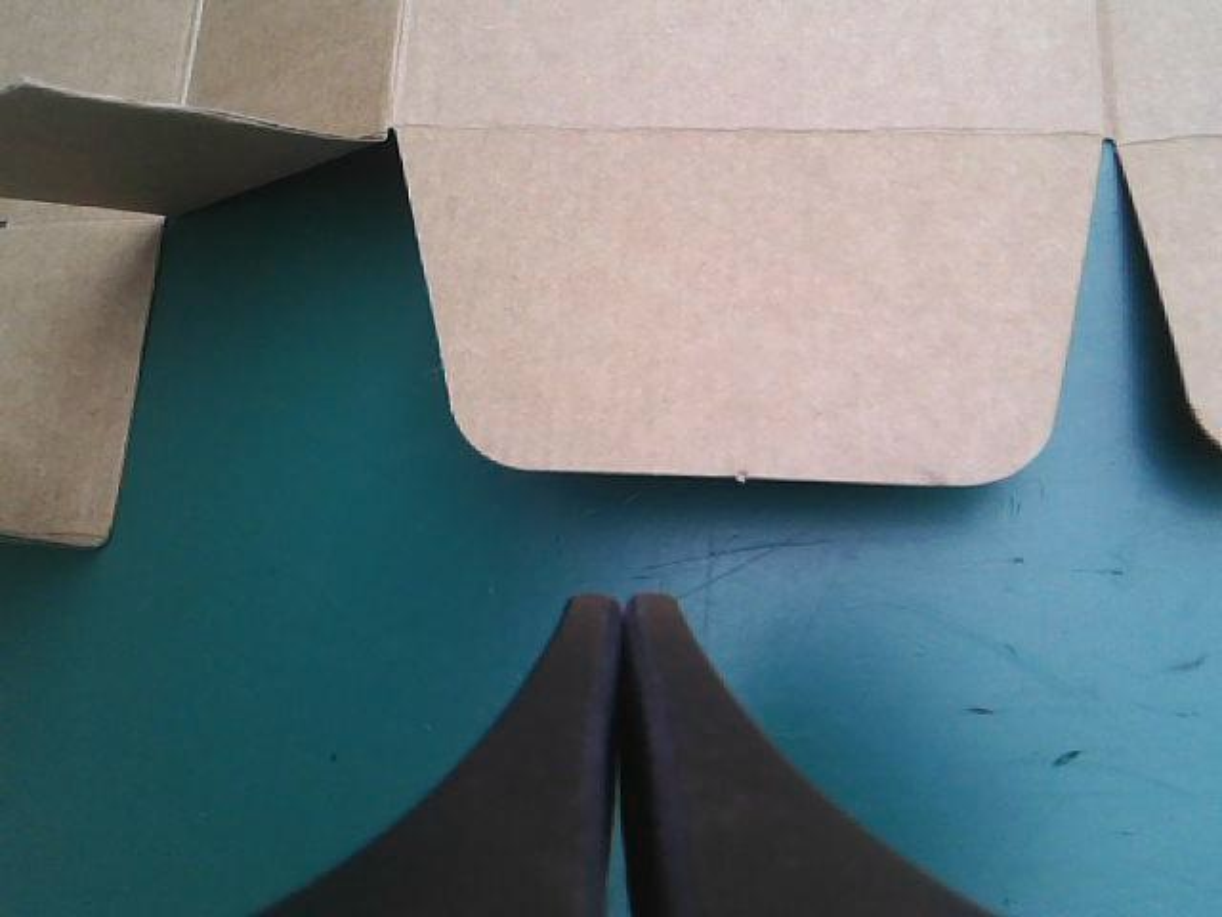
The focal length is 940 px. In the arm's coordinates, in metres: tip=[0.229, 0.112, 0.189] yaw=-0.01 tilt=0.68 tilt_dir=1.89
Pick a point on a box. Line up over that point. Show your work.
Box: at (67, 373)
Where the gripper would land: (726, 671)
Gap right in the image ≈ -0.197 m
Gap up in the image ≈ 0.084 m
Image right, in the arm's axes = (cos(yaw), sin(yaw)) = (cos(-0.01), sin(-0.01)) = (1.000, -0.010)
Image up, in the arm's axes = (-sin(yaw), cos(yaw)) = (0.010, 1.000)
Move = gap right * image right + gap up * image up = -0.197 * (1.000, -0.010) + 0.084 * (0.010, 1.000) = (-0.196, 0.086) m
Target = tip + move = (0.229, 0.112) + (-0.196, 0.086) = (0.033, 0.198) m
Distance to move = sqrt((-0.196)^2 + 0.086^2) = 0.214 m
Already lined up (within 0.02 m)? 0.214 >= 0.02, so no
